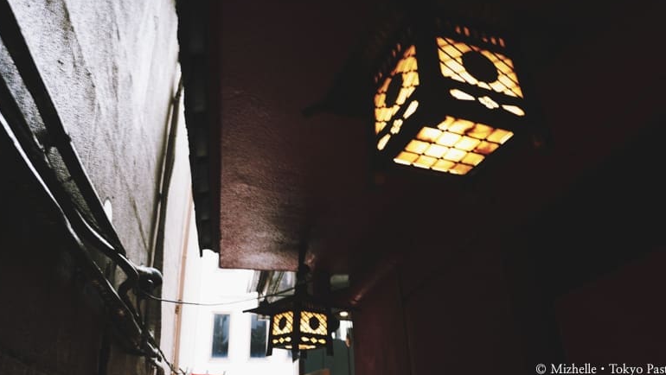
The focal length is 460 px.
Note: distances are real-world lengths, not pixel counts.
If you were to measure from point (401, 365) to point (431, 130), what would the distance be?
244 inches

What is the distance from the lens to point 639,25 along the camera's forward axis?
3377mm

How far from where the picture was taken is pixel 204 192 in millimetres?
8304

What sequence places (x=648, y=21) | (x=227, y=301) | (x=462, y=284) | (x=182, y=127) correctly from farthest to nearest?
(x=227, y=301) > (x=182, y=127) > (x=462, y=284) > (x=648, y=21)

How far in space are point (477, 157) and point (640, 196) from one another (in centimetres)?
190

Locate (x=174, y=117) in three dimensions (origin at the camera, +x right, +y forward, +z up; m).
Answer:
(-3.69, 10.68, 1.64)

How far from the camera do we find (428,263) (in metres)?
7.04

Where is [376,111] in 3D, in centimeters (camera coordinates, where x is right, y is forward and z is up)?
(31, 323, 54)

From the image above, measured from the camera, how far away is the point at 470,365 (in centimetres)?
570

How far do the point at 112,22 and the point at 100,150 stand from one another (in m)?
1.55

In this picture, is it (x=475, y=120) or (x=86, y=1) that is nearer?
(x=475, y=120)

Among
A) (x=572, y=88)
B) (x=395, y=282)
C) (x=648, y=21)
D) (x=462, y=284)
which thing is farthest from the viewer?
(x=395, y=282)

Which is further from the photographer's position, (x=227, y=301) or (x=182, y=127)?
(x=227, y=301)

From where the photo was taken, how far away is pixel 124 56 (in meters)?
6.01

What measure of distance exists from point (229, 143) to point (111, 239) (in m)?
1.59

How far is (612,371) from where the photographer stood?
12.7 ft

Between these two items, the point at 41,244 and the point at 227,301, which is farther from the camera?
the point at 227,301

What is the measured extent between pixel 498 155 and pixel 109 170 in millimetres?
4490

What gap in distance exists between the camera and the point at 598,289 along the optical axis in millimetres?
4043

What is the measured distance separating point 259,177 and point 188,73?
1.64m

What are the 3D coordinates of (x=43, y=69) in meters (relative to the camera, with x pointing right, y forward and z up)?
(-2.20, 3.51, 0.90)

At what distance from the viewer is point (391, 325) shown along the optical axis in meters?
8.45

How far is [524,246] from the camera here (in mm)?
5084
